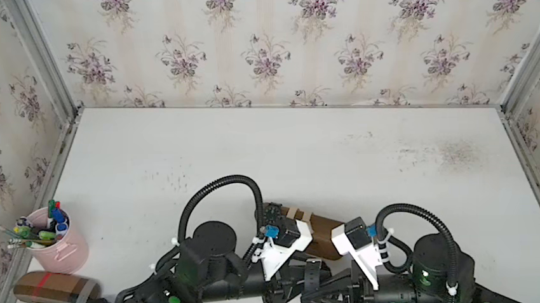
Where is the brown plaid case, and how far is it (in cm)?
(53, 289), 86.6 cm
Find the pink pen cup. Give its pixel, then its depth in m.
(48, 232), 0.839 m
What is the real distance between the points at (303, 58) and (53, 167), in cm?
67.9
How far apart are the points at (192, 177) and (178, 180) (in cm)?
3.4
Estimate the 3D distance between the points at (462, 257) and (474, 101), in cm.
81.0
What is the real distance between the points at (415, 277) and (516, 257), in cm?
48.5
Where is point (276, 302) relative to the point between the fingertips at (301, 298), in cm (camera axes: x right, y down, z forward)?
-3.6, -0.6, -3.2
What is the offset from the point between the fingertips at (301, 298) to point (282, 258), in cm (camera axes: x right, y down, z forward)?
-2.7, -6.5, -3.1
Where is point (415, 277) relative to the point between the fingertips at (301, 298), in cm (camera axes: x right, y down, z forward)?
14.1, -4.9, -6.8
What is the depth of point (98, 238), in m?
0.979
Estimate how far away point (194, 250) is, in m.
0.573
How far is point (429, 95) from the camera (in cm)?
124.2
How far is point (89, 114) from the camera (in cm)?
121.8
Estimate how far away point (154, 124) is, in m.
1.215
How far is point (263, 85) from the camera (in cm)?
120.4
